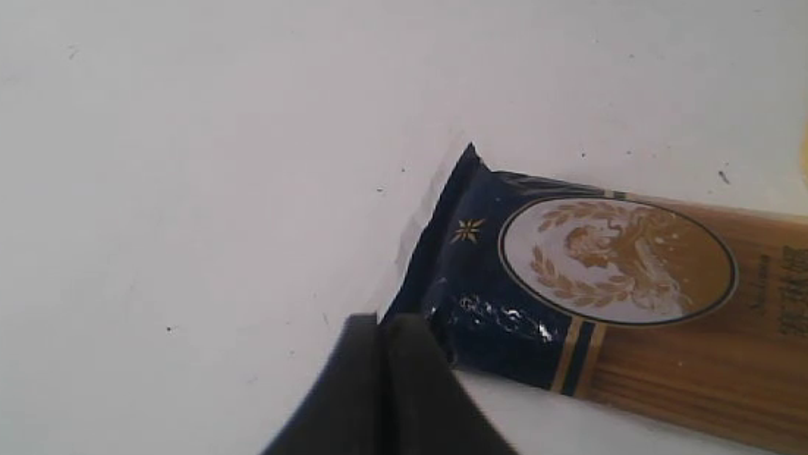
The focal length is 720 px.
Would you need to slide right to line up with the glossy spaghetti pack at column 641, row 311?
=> yep
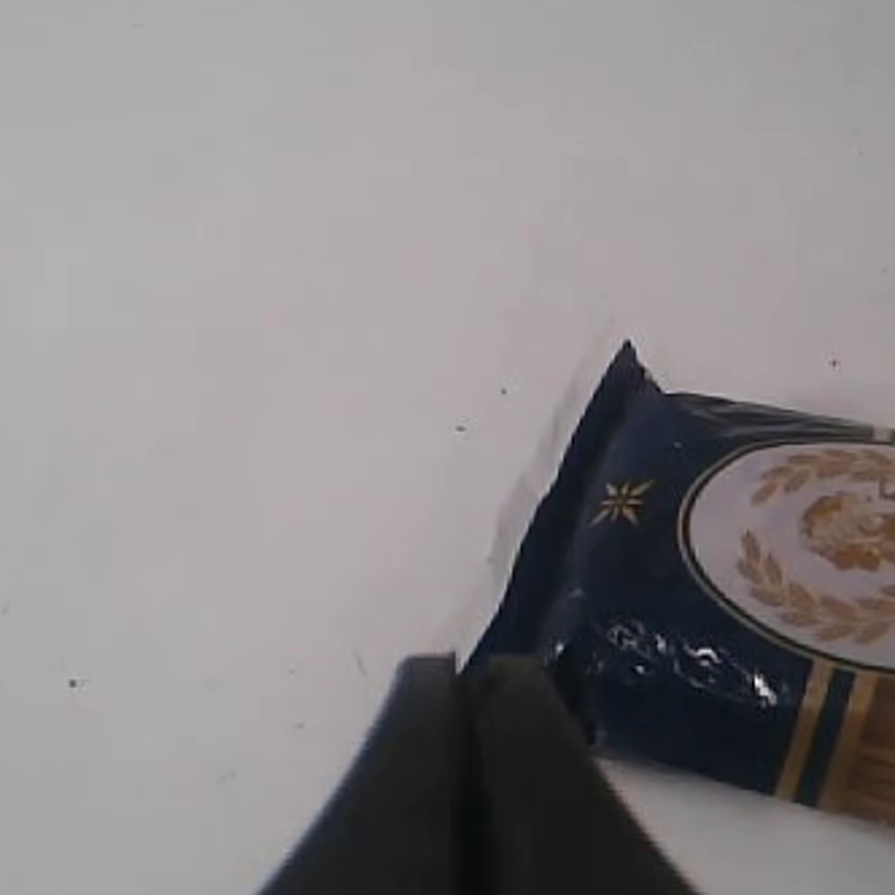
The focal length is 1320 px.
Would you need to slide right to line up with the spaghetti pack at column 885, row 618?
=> yep
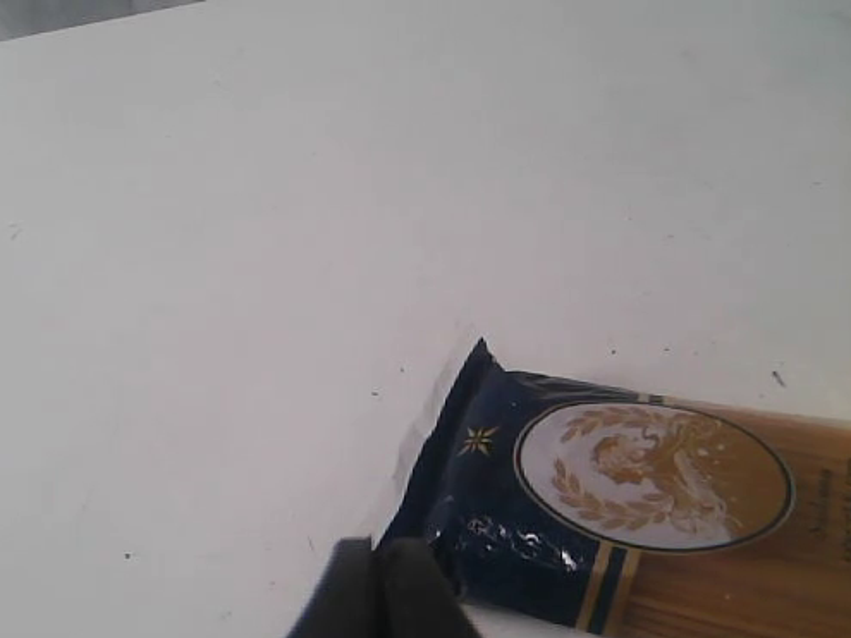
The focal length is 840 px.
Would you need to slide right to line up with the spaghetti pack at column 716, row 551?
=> yep
